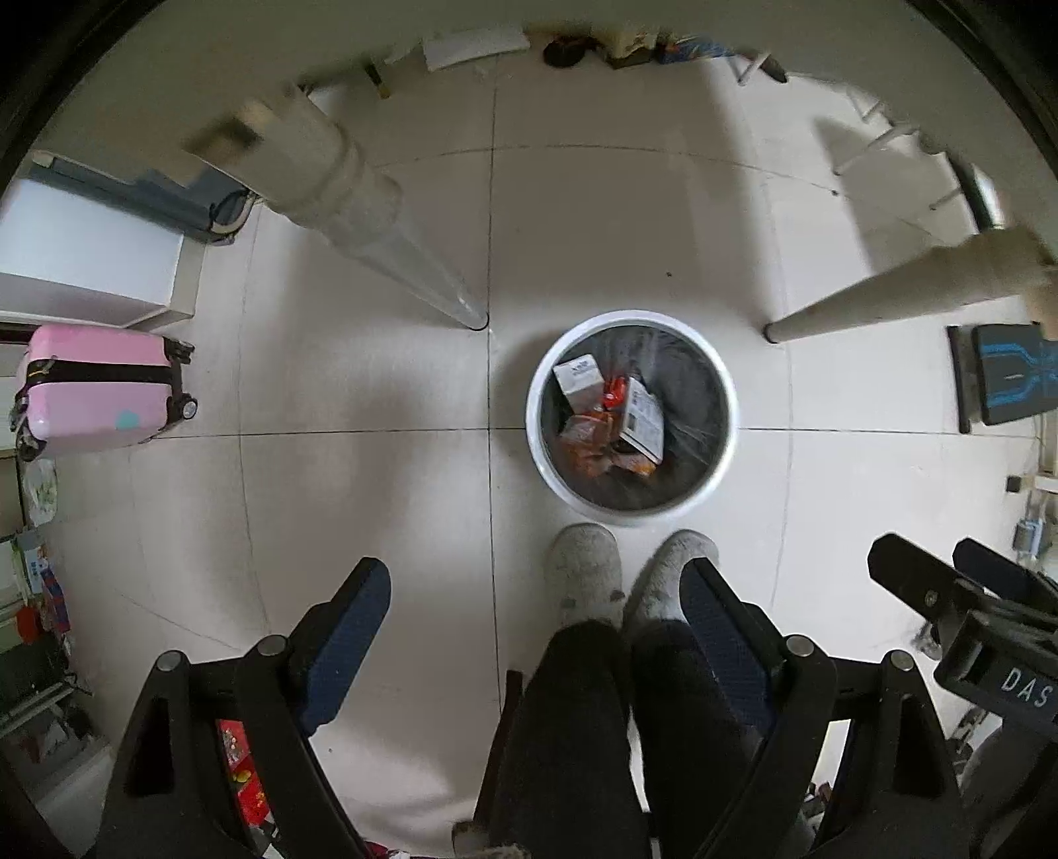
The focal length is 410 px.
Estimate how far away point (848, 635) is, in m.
0.711
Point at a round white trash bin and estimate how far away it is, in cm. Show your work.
Position in the image: (718, 389)
Edge pixels: (611, 313), (650, 521)
Size in the image = sqrt((650 - 611)**2 + (521 - 313)**2) = 212 px
Real size ~ 24.5 cm
Depth = focal length * real size / size in the image = 410 * 24.5 / 212 = 47.4 cm
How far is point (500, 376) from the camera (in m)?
0.713
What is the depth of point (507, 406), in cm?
71.6
